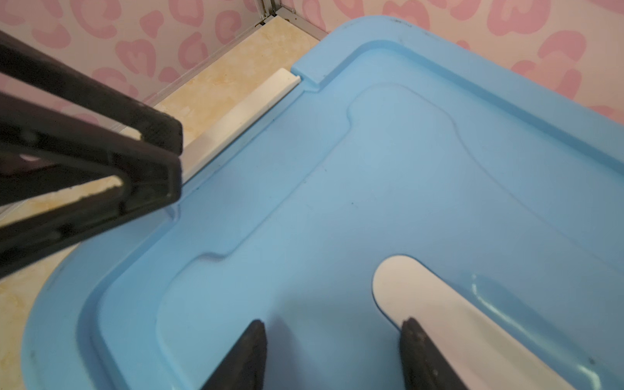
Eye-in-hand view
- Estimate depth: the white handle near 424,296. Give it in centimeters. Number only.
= 9.6
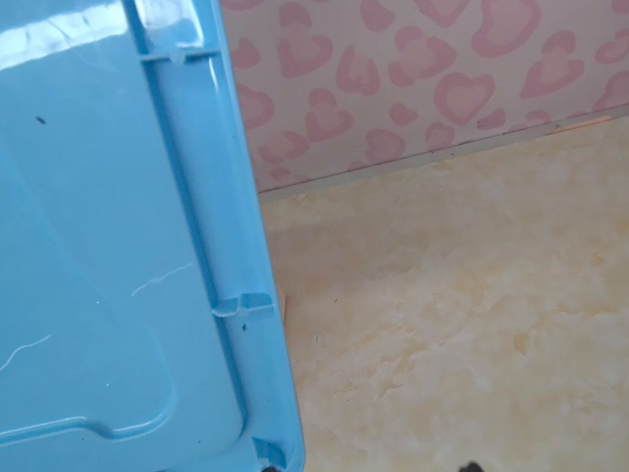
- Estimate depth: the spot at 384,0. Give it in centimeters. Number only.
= 41.9
